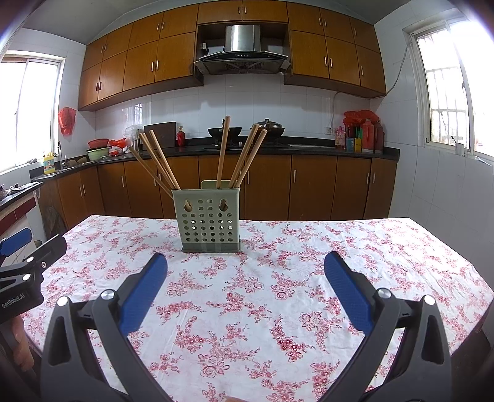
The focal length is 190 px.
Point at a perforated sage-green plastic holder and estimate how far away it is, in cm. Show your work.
Pixel: (208, 228)
Endpoints: (205, 180), (206, 252)
Size in the image = √((206 - 205)² + (252 - 180)²) = 72 px
Real size ≈ 15.0 cm
Distance from the camera = focal length × real size / size in the image = 190 × 15.0 / 72 = 39.6 cm
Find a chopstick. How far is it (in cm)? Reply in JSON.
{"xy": [265, 131], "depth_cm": 27.9}
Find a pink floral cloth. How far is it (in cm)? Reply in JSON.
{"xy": [254, 324], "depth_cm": 21.7}
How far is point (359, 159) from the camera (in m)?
1.419
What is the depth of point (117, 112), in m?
1.792
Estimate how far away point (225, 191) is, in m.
0.339
